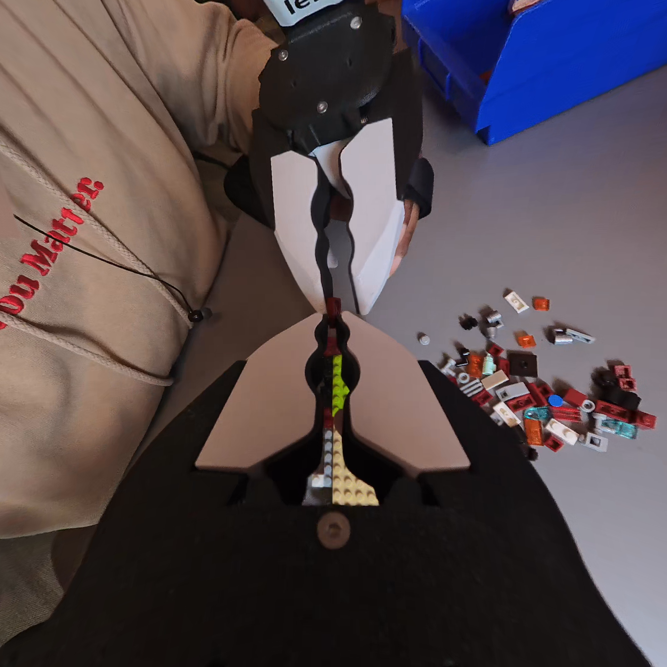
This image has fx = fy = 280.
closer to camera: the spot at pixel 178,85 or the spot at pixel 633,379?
the spot at pixel 633,379
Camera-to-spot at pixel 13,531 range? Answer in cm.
22.1 centimeters
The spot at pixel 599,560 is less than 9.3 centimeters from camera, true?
no
